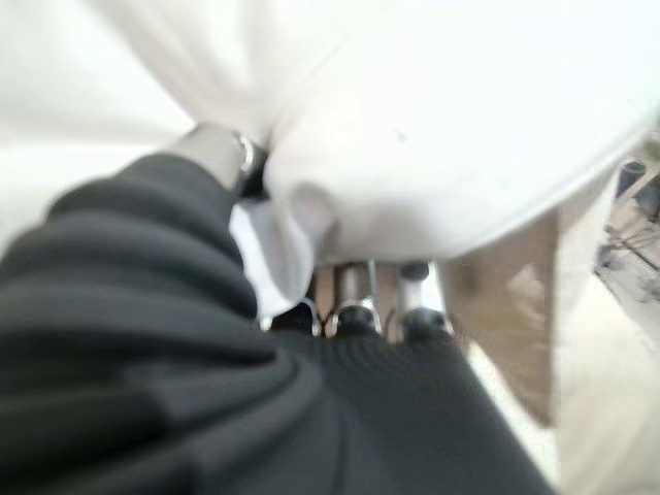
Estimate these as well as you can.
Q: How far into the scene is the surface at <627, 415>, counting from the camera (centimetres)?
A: 45.3 cm.
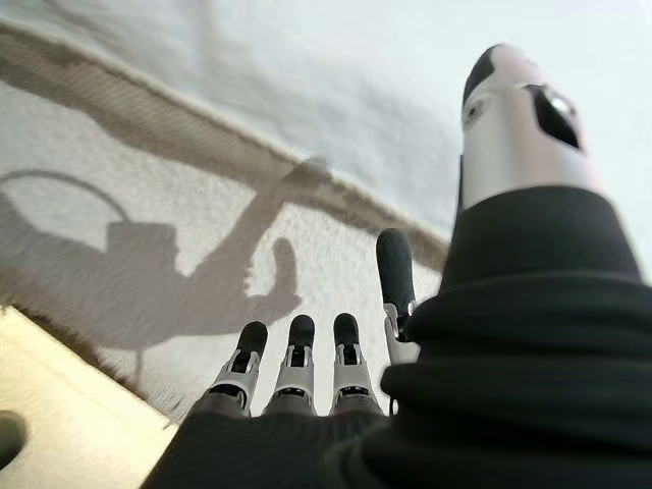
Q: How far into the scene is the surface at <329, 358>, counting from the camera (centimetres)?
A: 21.0 cm.
